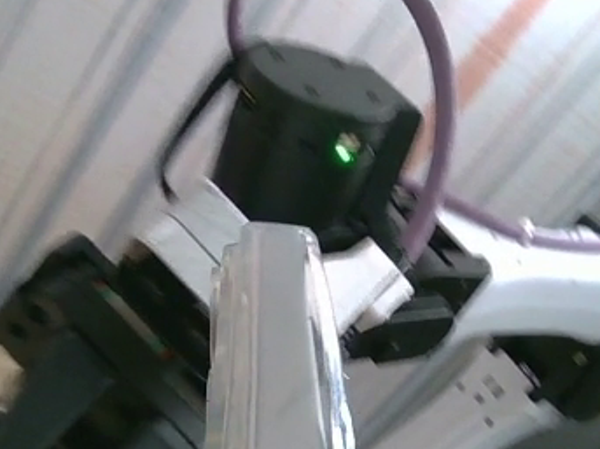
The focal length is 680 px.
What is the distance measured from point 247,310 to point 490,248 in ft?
0.96

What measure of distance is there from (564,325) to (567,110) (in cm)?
42.9

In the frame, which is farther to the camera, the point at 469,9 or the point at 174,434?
the point at 469,9

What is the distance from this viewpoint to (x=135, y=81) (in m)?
0.66

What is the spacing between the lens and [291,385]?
76 mm

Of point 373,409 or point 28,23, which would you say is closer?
point 28,23

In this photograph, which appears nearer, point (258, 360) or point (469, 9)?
point (258, 360)

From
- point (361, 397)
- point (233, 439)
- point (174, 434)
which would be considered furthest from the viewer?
point (361, 397)

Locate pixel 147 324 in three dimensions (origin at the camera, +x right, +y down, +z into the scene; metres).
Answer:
(-0.044, 0.029, 0.194)

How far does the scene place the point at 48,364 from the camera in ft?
0.61

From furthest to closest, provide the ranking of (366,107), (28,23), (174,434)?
(28,23) → (366,107) → (174,434)

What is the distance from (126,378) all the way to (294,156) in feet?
0.32

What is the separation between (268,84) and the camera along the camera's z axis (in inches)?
9.15

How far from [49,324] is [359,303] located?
9.3cm

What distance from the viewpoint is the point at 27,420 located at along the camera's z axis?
18.0cm

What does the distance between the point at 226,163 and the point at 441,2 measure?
506mm

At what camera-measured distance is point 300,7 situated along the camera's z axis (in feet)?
2.17

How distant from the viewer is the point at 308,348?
8.1 cm

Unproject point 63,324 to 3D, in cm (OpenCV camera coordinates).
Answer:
(-6.8, 2.9, 19.2)

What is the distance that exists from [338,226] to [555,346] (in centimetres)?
27.2

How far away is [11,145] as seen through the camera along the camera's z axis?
666mm

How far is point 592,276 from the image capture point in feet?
1.31

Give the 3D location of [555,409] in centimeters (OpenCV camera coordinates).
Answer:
(17.7, 12.9, 47.9)
